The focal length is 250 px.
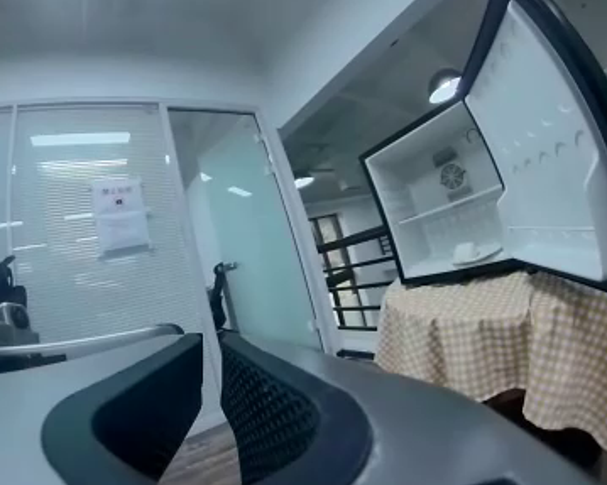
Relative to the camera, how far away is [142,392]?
6.2 cm

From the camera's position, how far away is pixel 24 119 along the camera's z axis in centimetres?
87.3

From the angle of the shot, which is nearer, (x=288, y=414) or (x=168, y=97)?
(x=288, y=414)

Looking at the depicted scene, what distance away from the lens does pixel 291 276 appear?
2194mm

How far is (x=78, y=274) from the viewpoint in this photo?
1.051m

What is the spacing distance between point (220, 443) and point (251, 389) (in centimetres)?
169.9

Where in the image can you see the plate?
[479,254]

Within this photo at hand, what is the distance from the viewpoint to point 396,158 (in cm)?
93.3

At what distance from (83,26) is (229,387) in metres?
2.749

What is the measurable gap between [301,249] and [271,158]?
2.789 feet

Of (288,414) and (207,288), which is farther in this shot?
(207,288)

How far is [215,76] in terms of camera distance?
198.2 centimetres

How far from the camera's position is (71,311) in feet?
3.260

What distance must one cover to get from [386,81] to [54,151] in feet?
12.380

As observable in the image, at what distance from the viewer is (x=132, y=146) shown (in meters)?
1.392

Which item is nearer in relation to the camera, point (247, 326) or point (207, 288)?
point (207, 288)

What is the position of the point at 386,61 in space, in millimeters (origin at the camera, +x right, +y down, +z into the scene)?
(1151, -2119, 2815)

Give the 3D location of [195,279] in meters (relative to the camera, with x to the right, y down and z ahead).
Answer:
(-0.676, 0.254, 1.544)
